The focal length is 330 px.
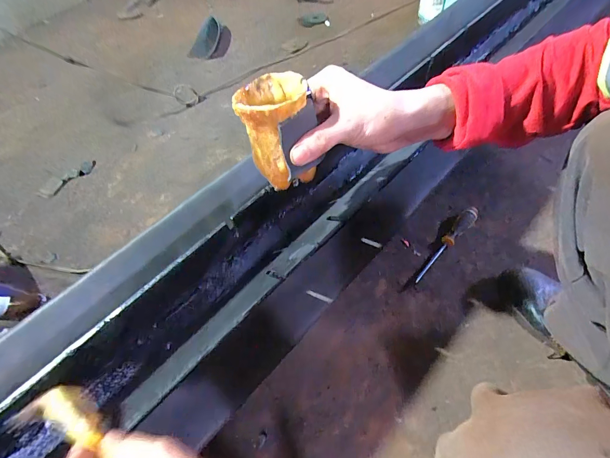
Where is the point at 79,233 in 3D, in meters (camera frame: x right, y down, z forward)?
(-0.527, 0.012, 0.768)

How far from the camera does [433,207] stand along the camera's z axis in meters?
0.721

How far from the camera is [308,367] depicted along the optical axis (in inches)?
23.04

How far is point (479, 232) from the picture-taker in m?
0.694

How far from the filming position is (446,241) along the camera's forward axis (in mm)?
676

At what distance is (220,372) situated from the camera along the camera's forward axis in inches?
14.39

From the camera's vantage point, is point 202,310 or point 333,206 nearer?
point 202,310

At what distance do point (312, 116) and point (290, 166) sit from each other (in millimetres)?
47

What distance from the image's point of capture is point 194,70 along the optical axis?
112.1cm

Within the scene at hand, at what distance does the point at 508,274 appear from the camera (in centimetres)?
62.9

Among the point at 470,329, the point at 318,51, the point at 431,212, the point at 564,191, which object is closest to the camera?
the point at 564,191

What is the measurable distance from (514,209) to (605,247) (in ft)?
1.415

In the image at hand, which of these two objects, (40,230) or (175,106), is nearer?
(40,230)

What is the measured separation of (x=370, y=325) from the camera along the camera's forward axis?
0.617 meters

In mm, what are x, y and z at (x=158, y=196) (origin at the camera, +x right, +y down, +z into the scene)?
(-370, -82, 832)

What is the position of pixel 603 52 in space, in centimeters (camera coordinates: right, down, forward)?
(26.1, -15.4, 28.8)

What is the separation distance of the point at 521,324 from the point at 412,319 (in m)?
0.185

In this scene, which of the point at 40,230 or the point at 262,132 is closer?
the point at 262,132

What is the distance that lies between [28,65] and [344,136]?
1.420 meters

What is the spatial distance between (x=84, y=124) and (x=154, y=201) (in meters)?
0.349

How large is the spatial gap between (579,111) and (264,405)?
1.886 ft

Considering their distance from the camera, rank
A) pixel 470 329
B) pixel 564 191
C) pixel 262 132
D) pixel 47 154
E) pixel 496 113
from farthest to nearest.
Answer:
pixel 47 154
pixel 470 329
pixel 564 191
pixel 496 113
pixel 262 132

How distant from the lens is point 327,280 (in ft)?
1.373
